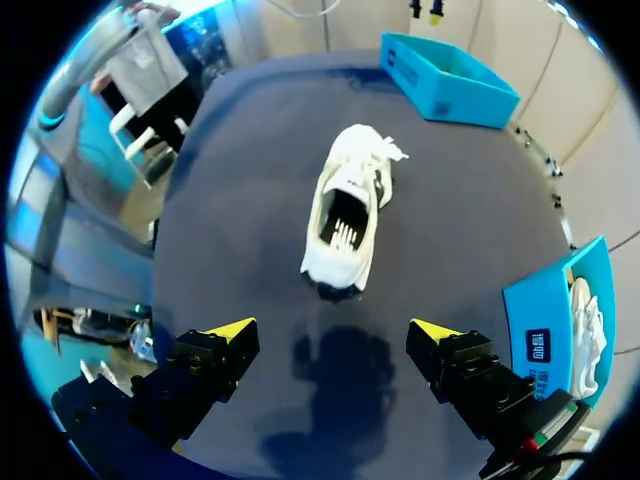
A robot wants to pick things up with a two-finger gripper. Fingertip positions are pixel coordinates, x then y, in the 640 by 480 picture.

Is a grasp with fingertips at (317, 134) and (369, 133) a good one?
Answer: No

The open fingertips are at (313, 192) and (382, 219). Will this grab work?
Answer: Yes

